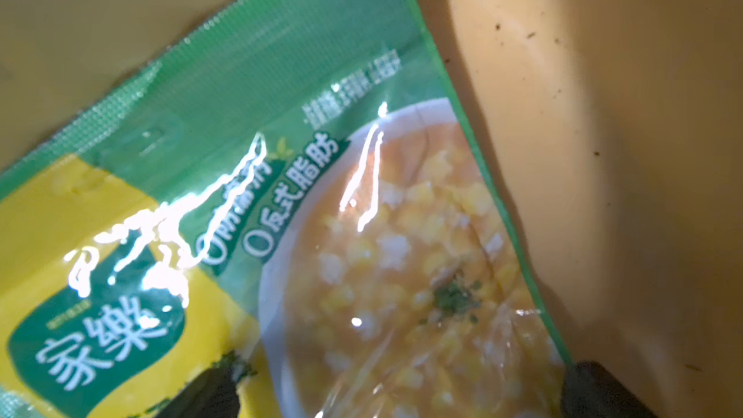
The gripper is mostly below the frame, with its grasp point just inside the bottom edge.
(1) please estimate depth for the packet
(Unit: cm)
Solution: 9.6
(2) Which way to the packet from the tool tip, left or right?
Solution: left
